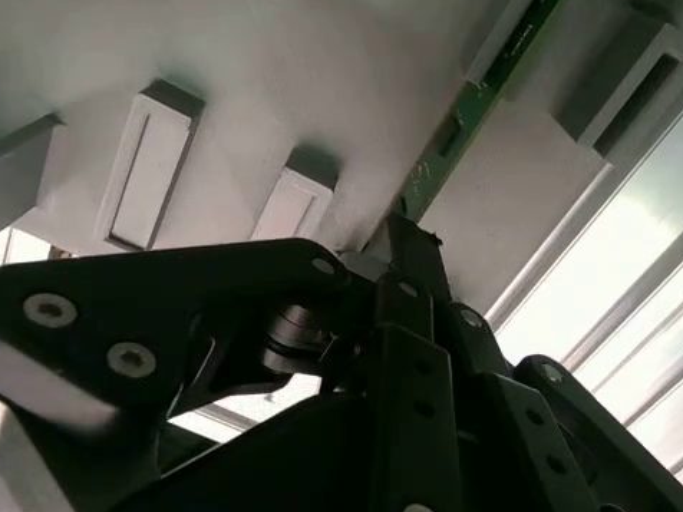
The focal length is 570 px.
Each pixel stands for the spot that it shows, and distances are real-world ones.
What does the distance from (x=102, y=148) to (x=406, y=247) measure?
108 millimetres

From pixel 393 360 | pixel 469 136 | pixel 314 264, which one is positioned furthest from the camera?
pixel 469 136

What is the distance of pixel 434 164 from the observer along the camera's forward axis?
17.0 centimetres

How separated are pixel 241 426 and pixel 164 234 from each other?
4.13 inches

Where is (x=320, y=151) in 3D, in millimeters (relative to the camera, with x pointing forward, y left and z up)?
(185, 7, 33)

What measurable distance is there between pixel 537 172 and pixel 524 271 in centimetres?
4.1

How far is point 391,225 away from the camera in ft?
0.535

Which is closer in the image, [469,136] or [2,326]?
[2,326]

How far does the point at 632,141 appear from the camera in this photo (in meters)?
0.152

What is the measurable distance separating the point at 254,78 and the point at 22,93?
0.247 ft

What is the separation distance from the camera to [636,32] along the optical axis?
0.149 metres

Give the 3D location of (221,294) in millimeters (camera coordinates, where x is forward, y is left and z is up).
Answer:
(95, 20, -6)

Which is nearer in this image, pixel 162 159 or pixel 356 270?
pixel 356 270

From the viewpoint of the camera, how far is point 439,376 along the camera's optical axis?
9.5 cm

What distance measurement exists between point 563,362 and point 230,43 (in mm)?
172

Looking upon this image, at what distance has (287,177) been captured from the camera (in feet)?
0.585

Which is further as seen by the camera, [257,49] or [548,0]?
[257,49]

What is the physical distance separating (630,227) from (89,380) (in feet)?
0.606

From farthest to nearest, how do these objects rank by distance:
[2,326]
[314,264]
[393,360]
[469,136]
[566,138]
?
1. [566,138]
2. [469,136]
3. [314,264]
4. [393,360]
5. [2,326]

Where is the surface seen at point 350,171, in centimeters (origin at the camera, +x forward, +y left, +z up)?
(18.7, -0.3, 2.7)

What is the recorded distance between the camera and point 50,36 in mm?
174

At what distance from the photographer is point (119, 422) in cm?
6.9

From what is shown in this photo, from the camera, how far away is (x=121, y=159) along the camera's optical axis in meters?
0.180
